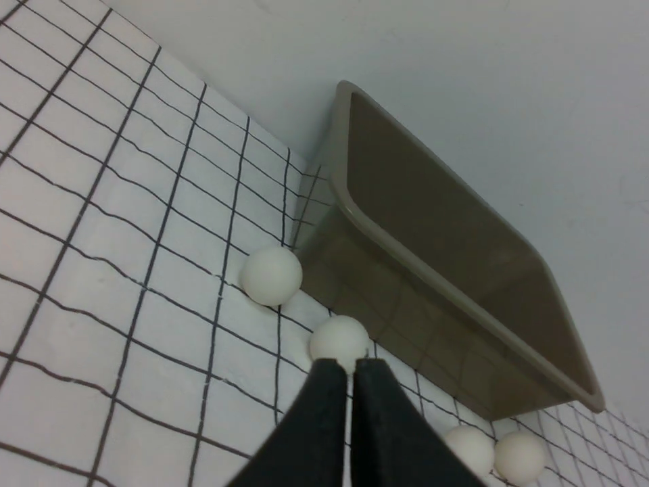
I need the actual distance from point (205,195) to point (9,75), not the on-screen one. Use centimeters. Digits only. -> 14.3
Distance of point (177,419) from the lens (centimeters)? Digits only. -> 30.7
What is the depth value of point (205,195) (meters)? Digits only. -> 0.452
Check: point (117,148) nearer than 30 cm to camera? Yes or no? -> no
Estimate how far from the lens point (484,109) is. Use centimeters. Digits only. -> 57.7
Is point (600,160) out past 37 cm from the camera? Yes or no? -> yes
